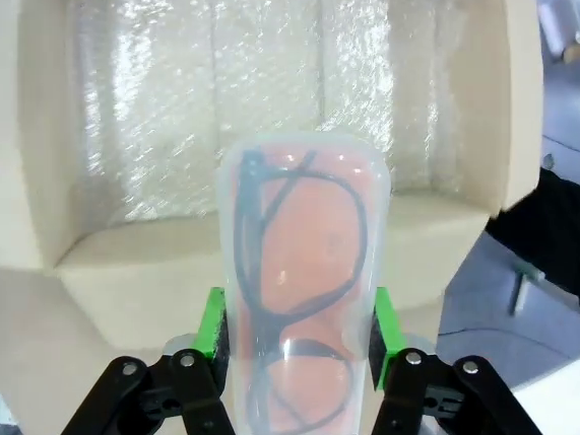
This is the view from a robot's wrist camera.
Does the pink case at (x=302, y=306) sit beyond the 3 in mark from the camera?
yes

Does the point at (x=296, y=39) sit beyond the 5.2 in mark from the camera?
yes

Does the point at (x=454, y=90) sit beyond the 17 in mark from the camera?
no

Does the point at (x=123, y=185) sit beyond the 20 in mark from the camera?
no

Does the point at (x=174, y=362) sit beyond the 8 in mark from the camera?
no

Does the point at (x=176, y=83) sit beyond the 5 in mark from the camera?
yes

